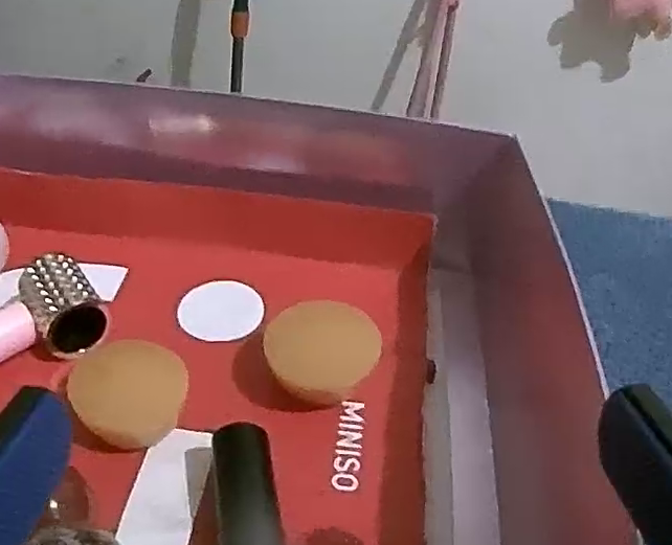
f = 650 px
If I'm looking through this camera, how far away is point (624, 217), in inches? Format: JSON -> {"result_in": 14}
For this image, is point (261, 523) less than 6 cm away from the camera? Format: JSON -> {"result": false}
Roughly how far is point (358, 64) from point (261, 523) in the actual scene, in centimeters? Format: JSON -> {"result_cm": 120}
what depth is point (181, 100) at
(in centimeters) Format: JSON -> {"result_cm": 24}
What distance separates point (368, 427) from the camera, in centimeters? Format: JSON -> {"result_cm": 20}
